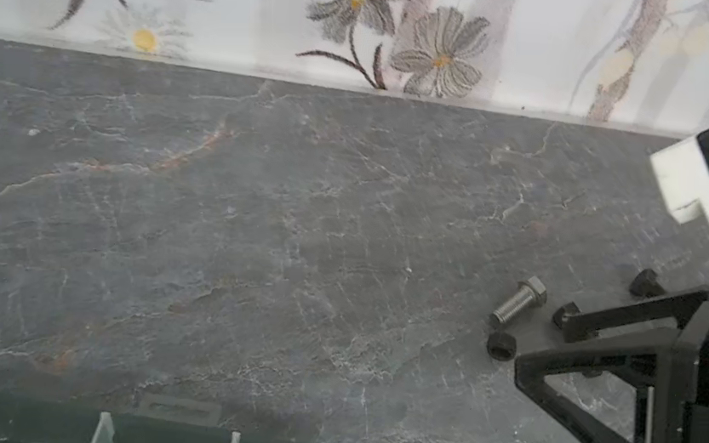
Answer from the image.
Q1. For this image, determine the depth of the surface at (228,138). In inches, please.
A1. Approximately 19.9 inches.

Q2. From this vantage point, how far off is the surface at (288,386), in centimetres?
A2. Somewhere near 39.0 centimetres.

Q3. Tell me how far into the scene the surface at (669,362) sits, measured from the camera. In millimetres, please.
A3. About 197 millimetres from the camera.

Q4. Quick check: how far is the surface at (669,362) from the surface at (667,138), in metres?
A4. The distance is about 0.540 metres.

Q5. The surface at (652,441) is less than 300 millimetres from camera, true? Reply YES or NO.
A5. YES.

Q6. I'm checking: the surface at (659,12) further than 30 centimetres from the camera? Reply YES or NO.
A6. YES.

